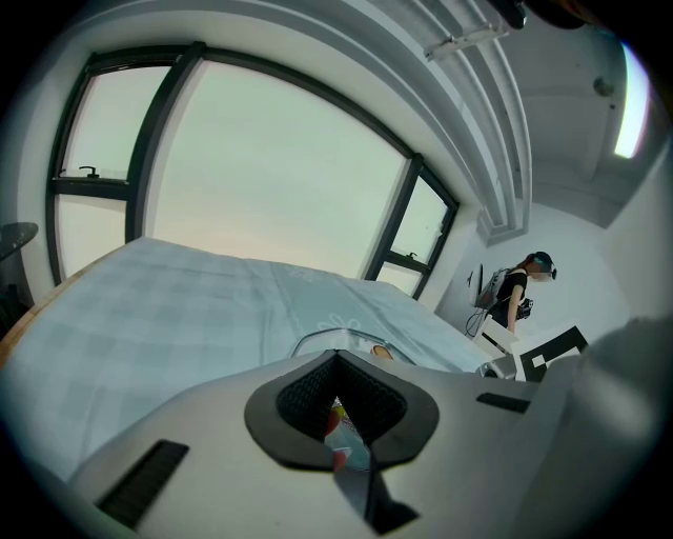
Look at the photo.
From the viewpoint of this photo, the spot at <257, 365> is 219 mm away.
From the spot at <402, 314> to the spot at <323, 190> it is 845 mm.
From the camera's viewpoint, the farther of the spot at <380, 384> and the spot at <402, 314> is the spot at <402, 314>.
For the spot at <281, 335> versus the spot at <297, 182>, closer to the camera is the spot at <281, 335>.
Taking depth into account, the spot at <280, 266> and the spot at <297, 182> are 549 mm apart.
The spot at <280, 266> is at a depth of 656 mm.
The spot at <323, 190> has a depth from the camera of 947 mm.
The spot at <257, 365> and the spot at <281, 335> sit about 89 mm from each other.
